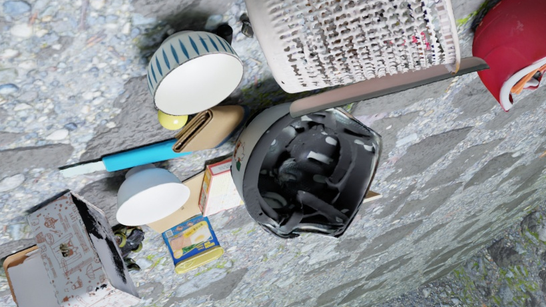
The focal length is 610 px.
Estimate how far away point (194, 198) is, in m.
1.123
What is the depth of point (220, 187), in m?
1.091
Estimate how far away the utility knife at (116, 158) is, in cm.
90.5
